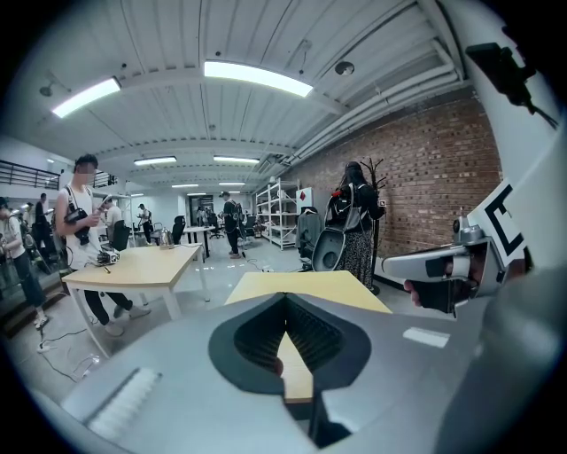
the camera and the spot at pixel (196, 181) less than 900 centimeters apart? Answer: yes
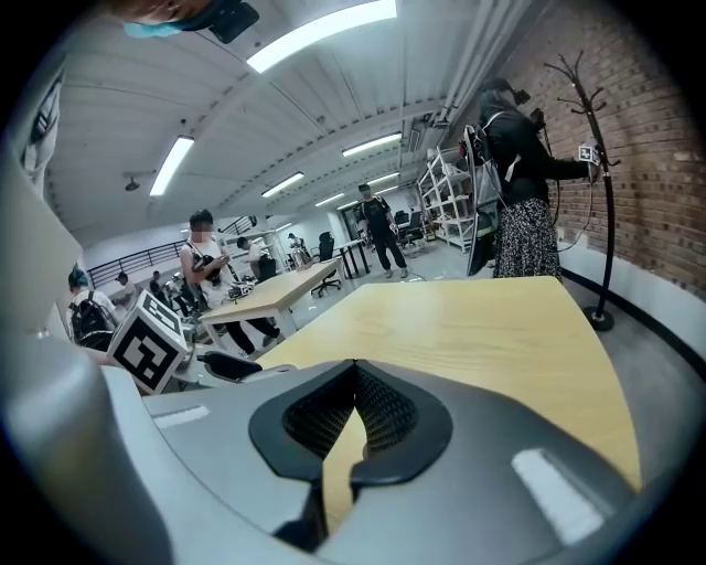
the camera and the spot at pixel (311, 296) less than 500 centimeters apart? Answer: yes
